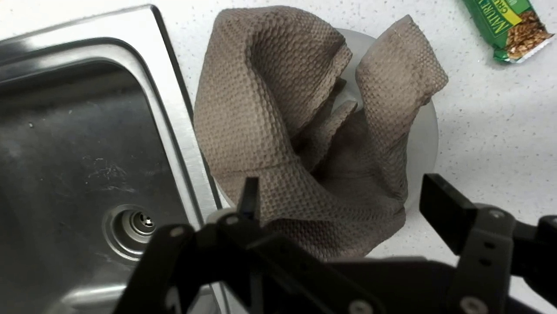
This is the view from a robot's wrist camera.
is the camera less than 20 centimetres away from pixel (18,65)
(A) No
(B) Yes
(A)
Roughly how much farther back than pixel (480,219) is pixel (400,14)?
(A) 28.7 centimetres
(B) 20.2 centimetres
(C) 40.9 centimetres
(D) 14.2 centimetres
(B)
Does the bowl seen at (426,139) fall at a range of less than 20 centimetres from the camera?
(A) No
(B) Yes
(A)
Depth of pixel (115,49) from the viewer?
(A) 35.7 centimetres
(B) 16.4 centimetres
(A)
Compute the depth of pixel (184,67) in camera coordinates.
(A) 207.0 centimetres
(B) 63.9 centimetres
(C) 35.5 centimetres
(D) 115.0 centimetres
(C)
